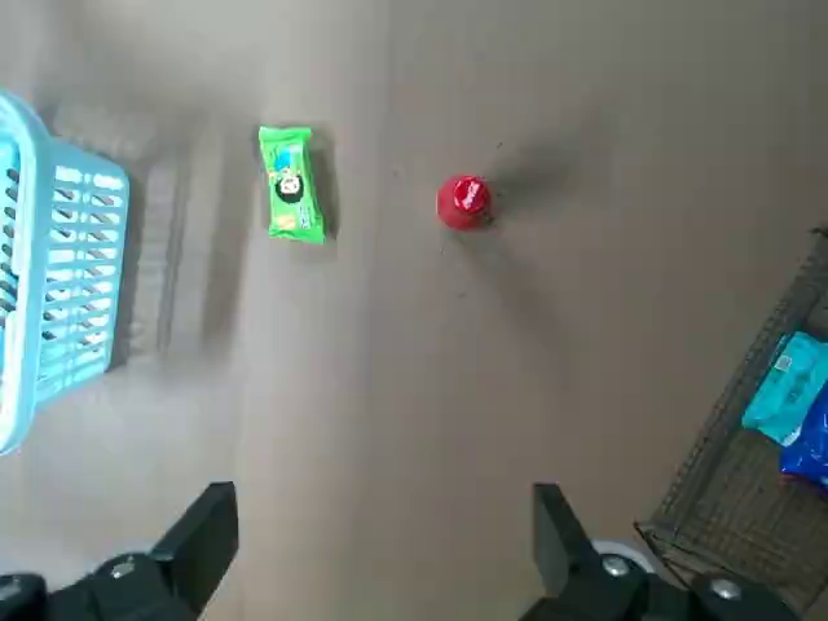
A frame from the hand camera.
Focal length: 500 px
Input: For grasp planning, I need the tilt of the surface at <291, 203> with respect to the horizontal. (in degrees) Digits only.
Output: 5
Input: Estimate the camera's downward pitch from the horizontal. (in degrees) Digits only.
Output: 83
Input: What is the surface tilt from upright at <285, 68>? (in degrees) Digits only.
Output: 90
